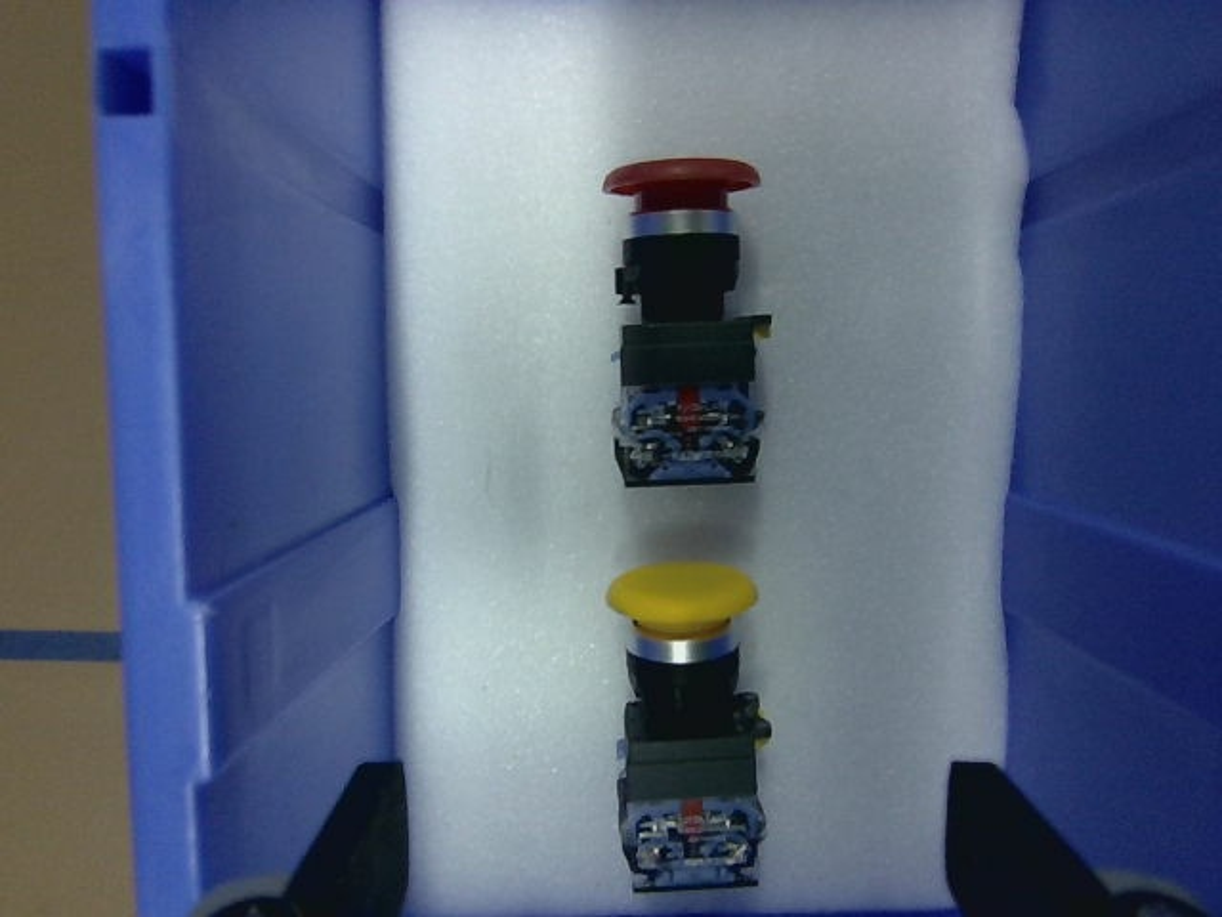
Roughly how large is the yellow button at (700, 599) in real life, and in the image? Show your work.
Physical size ≈ 3.7 cm
Opposite edges: (608, 599), (755, 599)
Size in pixels = 755 - 608 = 147 px
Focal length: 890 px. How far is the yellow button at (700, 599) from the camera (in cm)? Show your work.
Distance = focal length · physical size / size in pixels = 890 · 3.7 / 147 = 22.4 cm
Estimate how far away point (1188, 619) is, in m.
0.181
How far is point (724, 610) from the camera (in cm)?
22.0
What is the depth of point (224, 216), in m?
0.163
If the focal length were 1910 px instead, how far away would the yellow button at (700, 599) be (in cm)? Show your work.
Distance = focal length · physical size / size in pixels = 1910 · 3.7 / 147 = 48.1 cm
